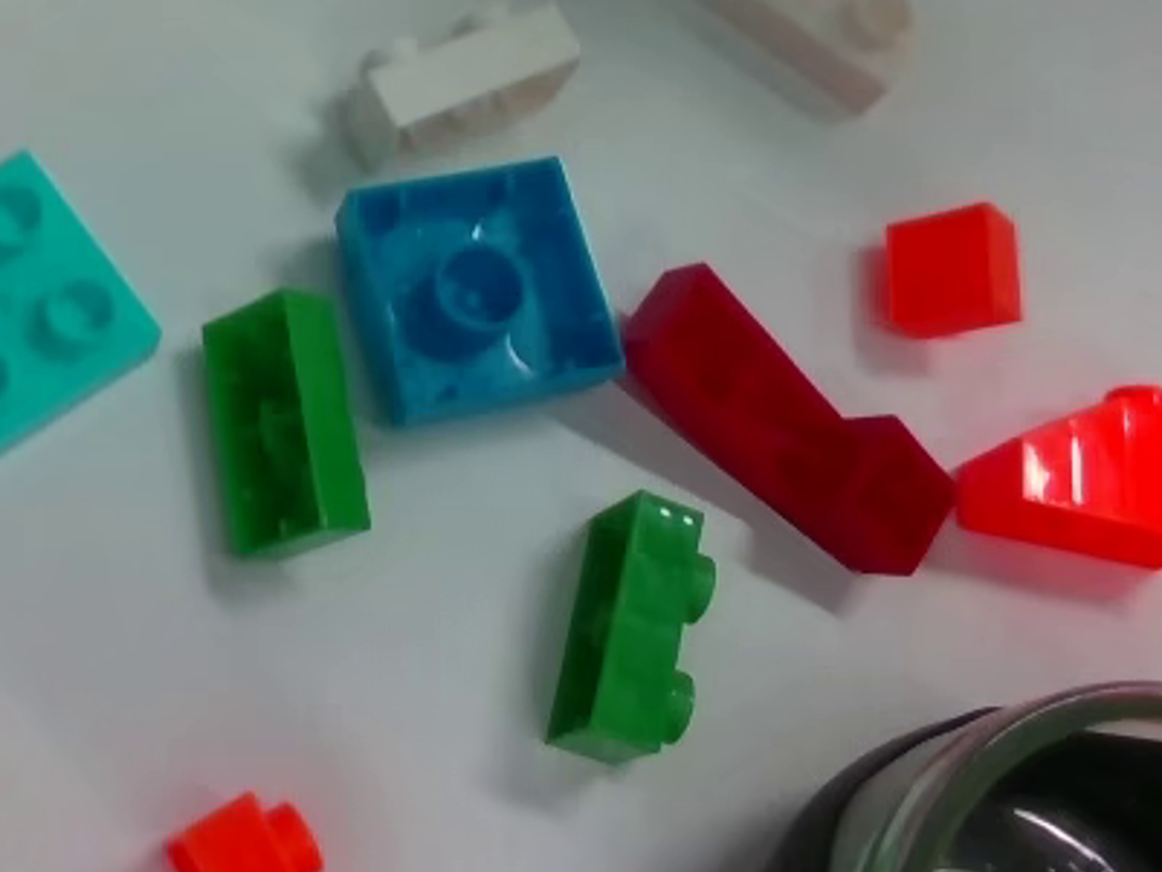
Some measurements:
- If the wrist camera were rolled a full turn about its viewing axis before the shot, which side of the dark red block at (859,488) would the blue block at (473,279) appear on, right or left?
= left
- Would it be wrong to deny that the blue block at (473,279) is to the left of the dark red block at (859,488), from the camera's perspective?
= yes
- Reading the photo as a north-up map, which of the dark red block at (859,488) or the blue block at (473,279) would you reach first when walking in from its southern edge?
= the dark red block
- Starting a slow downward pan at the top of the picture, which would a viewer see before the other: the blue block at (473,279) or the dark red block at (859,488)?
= the blue block
